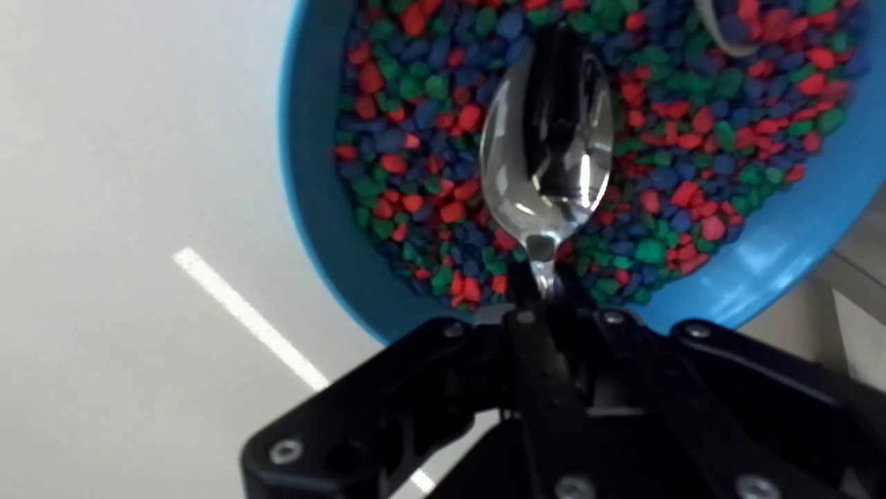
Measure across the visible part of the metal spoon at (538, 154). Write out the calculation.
Real size ≈ 4.1 cm
Opposite edges: (483, 130), (606, 184)
Apparent size = √((606 − 483)² + (184 − 130)²) = 134 px
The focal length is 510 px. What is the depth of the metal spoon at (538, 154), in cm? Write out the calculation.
Distance = focal length × real size / apparent size = 510 × 4.1 / 134 = 15.6 cm
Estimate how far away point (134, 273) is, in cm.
20.0
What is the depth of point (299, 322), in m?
0.227
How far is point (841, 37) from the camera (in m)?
0.141
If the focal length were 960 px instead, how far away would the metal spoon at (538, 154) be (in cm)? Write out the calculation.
Distance = focal length × real size / apparent size = 960 × 4.1 / 134 = 29.4 cm
